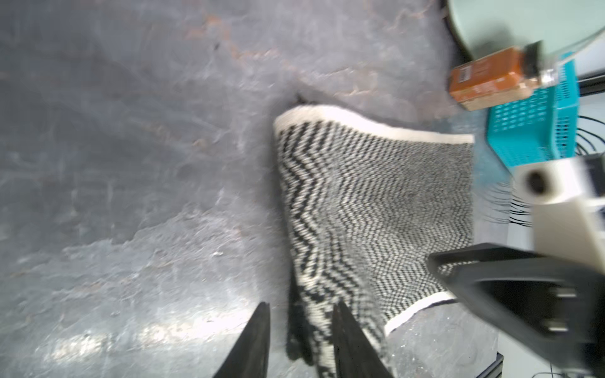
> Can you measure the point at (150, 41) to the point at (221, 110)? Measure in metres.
0.054 metres.
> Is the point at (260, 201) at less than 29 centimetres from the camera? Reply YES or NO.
YES.
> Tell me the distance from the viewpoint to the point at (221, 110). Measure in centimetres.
15.8 centimetres.
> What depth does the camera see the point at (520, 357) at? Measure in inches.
23.0 inches.
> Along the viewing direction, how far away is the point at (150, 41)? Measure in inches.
5.3 inches.
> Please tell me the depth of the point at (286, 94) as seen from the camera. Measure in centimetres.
18.8 centimetres.
